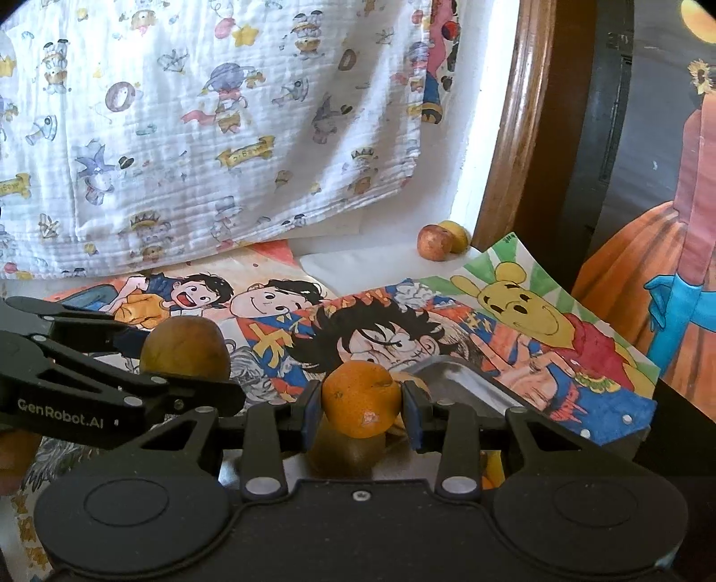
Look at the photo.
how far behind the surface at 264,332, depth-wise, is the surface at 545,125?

by 139 millimetres

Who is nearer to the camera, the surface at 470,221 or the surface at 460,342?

That's the surface at 460,342.

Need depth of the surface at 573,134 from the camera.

I'd estimate 537 millimetres.

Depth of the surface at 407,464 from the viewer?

227 millimetres from the camera.

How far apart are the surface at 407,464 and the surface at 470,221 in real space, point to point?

About 517 millimetres, straight-line.

